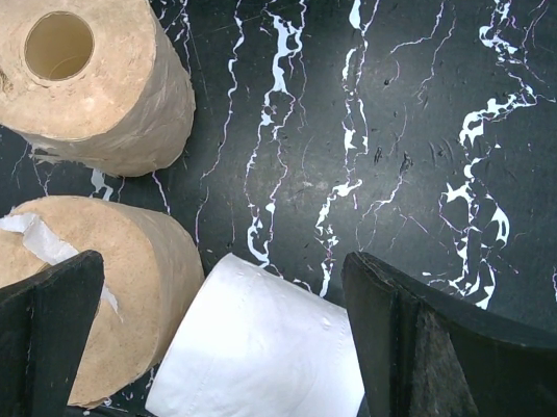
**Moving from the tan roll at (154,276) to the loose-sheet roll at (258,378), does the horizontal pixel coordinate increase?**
yes

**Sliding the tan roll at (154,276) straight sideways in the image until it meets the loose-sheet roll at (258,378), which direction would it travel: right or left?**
right

